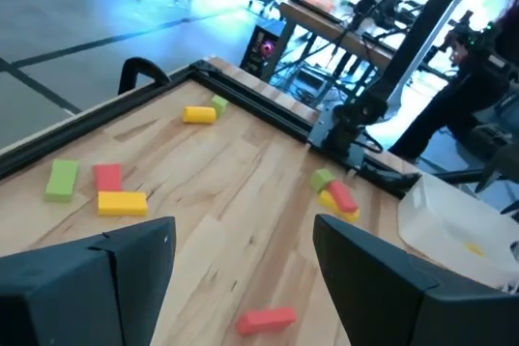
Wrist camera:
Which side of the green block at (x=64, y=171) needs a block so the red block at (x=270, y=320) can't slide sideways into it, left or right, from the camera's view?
Right.

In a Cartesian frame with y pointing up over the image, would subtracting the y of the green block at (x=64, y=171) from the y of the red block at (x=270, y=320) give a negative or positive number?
Negative.

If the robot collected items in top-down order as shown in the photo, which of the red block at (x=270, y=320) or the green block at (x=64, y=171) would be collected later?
The red block.

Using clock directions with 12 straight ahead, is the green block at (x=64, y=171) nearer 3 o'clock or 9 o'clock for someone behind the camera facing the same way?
9 o'clock.

